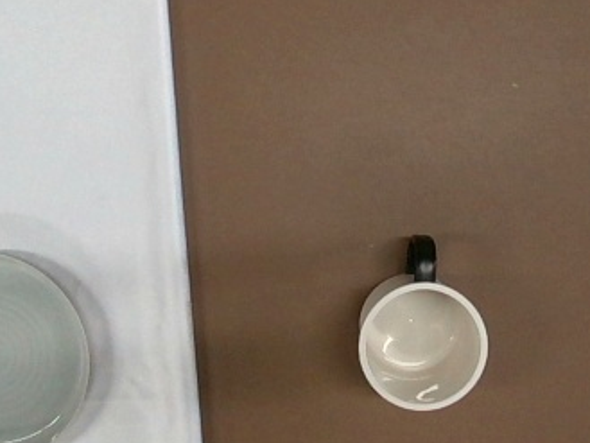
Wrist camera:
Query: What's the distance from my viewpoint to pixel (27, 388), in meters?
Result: 0.604 meters
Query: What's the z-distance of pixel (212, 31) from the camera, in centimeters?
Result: 57.8 centimeters
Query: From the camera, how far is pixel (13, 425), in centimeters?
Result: 60.7 centimeters
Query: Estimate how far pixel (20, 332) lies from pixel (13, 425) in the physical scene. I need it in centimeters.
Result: 8.2 centimeters
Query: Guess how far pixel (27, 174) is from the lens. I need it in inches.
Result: 23.5 inches
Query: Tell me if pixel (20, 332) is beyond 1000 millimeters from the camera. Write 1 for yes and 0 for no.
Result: 0
